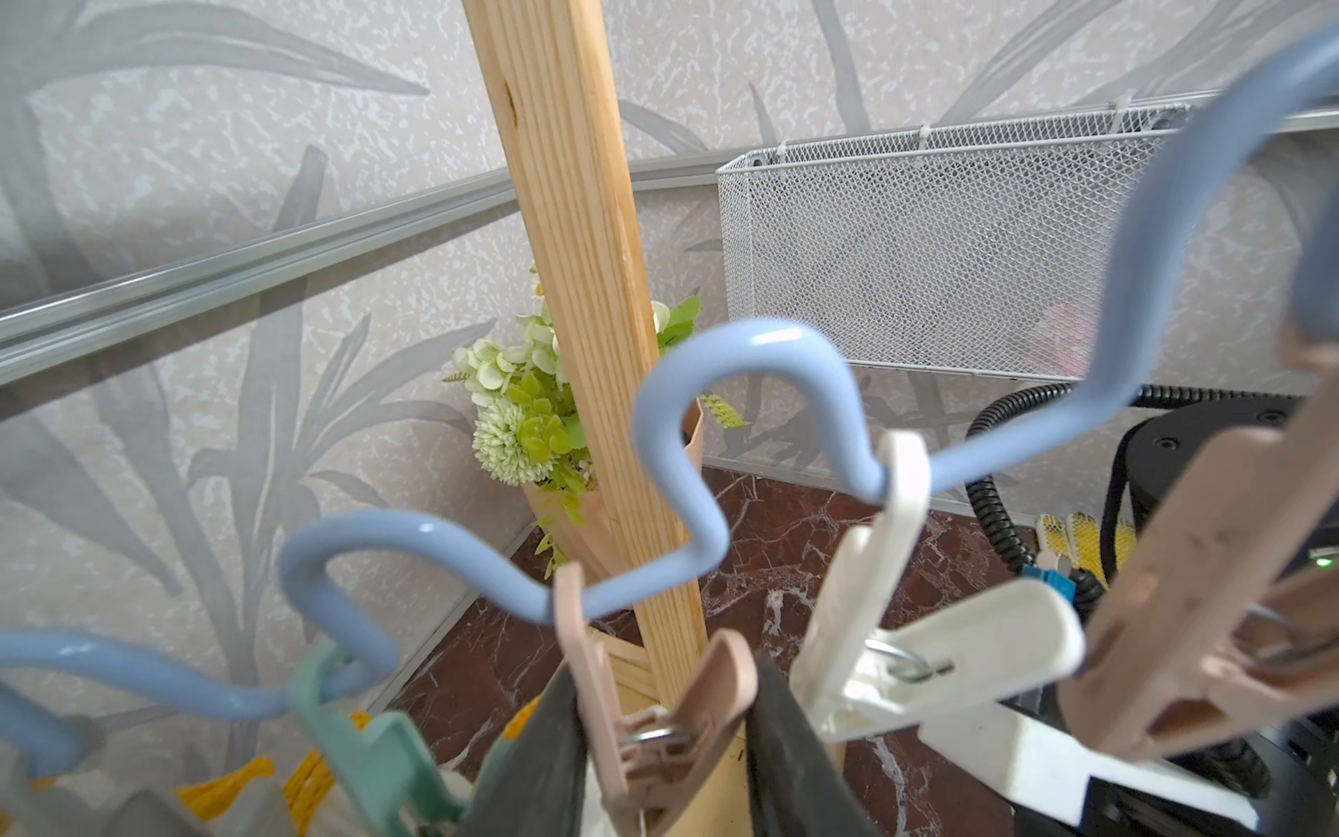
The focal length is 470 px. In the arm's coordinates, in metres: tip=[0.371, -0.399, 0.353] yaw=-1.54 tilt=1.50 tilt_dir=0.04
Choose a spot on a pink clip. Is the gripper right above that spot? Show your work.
Pink clip: pixel (714, 690)
Going straight down, the gripper lands at: (667, 681)
Error right in the image ≈ 0.011 m
Error up in the image ≈ -0.012 m
Image right, in the arm's axes = (cos(yaw), sin(yaw)) = (cos(-1.54), sin(-1.54)) = (0.031, -1.000)
Image up, in the arm's axes = (-sin(yaw), cos(yaw)) = (1.000, 0.031)
Move = error right · image right + error up · image up = 0.011 · (0.031, -1.000) + (-0.012) · (1.000, 0.031) = (-0.012, -0.011) m
New position = tip + move = (0.371, -0.399) + (-0.012, -0.011) = (0.359, -0.410) m
Length of the move = √((-0.012)² + (-0.011)²) = 0.016 m
Lined up (within 0.02 m)? 0.016 < 0.02, so yes
